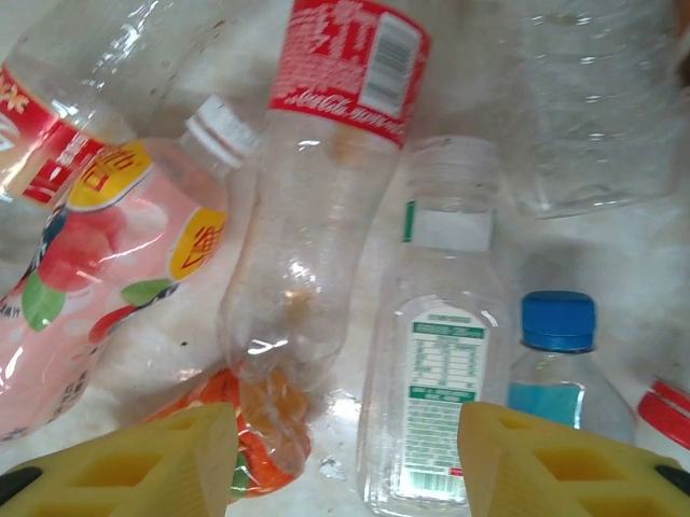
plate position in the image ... Not in view
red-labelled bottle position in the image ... 314,215
